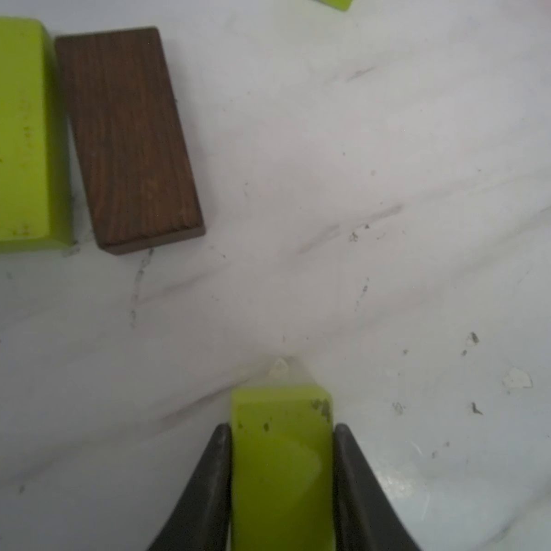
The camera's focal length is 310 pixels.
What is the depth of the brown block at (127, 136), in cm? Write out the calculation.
Real span ≈ 2.9 cm
Opposite edges: (76, 148), (180, 124)
Apparent span = √((180 - 76)² + (148 - 124)²) = 107 px
Distance = focal length · real span / apparent span = 310 · 2.9 / 107 = 8.4 cm
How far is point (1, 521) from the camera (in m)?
0.087
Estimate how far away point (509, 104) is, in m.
0.134
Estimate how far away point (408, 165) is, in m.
0.122
